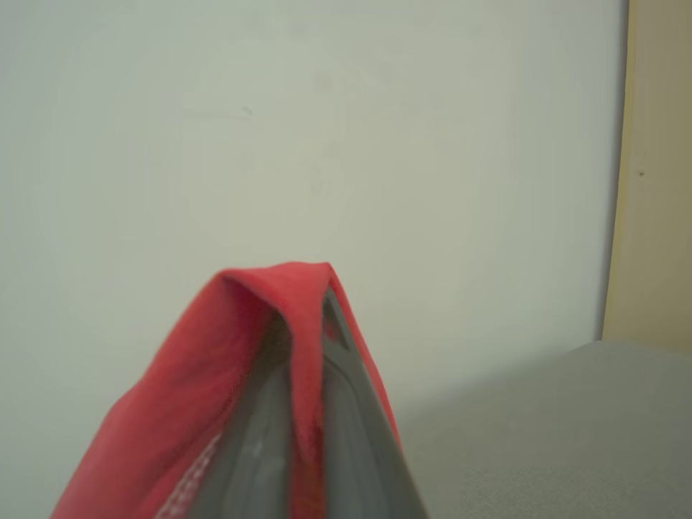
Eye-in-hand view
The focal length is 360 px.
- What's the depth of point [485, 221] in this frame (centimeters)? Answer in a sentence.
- Measured from the camera, point [485, 221] is 69.3 cm away.
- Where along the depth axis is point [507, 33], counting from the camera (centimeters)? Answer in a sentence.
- From the viewpoint of this photo, point [507, 33] is 64.0 cm away.
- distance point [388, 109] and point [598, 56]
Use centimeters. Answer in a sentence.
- The vector from point [388, 109] to point [598, 56] has a length of 55.6 cm.
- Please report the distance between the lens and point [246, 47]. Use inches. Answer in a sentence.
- From where the picture was taken, point [246, 47] is about 17.6 in away.
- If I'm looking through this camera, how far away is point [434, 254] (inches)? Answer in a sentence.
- Relative to the camera, point [434, 254] sits at a depth of 25.4 in.
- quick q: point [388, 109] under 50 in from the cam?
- Yes
